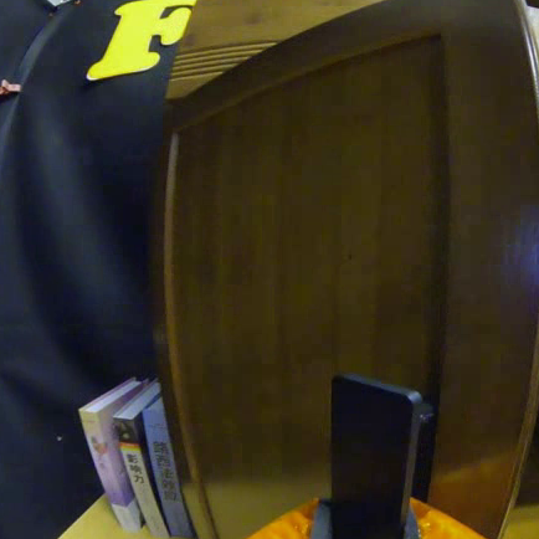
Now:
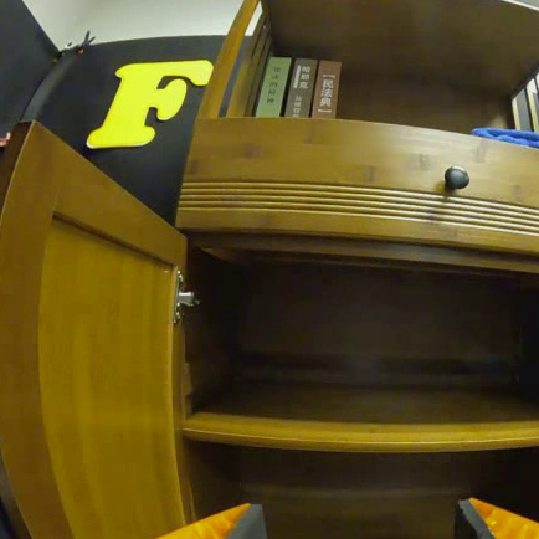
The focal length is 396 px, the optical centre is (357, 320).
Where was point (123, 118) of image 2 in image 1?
[125, 48]
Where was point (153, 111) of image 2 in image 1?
[156, 38]
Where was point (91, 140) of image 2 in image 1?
[91, 73]
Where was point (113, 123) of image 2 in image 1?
[114, 54]
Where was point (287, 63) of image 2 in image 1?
out of view
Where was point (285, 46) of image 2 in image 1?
out of view
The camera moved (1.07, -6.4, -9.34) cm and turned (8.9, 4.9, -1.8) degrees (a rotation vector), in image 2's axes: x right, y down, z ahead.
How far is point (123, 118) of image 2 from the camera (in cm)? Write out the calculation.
Same point in image 1: (125, 48)
Lens distortion: too large to triangulate
Depth by eye ≈ 72.2 cm
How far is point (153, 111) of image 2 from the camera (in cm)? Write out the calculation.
Same point in image 1: (156, 38)
Lens distortion: too large to triangulate
Depth by eye ≈ 74.2 cm
